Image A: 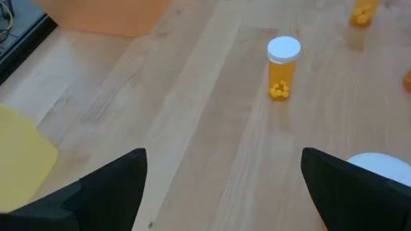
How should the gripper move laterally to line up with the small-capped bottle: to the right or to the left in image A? right
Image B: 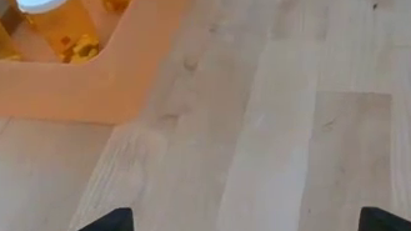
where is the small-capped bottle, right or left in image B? left
